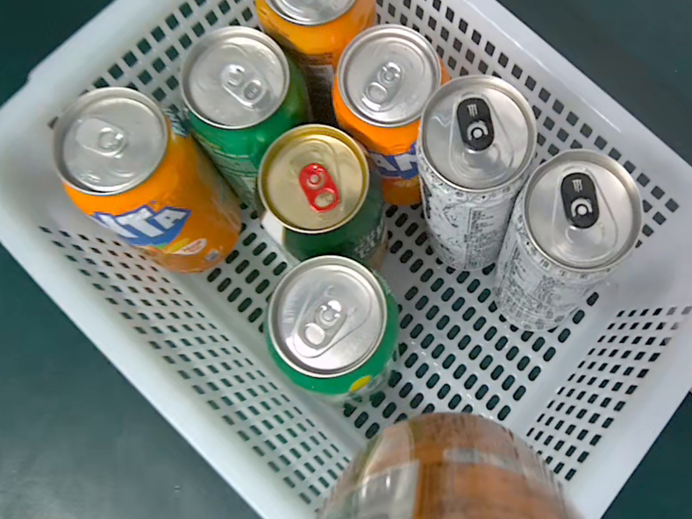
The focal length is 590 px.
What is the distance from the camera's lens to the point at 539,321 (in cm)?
34.1

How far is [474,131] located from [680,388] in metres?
0.15

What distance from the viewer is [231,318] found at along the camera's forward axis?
0.41 metres

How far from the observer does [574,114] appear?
32.3 centimetres

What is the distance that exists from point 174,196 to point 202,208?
1.10 inches

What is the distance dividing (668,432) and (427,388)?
0.16 metres

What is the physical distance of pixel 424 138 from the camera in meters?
0.27

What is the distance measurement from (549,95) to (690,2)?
229 millimetres

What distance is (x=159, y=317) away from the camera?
1.150 feet

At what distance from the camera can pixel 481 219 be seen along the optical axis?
0.28m

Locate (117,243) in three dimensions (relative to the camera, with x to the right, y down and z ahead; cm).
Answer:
(-13.6, -0.9, 39.4)

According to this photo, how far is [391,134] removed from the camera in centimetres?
30.9

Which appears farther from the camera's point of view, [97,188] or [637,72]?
[637,72]

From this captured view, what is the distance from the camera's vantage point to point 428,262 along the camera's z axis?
0.41 metres

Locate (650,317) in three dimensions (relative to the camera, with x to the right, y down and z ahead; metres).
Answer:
(0.182, 0.032, 0.326)

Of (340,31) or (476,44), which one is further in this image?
(476,44)

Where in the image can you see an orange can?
(457, 497)

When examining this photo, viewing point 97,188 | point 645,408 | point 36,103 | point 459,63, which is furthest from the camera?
point 459,63
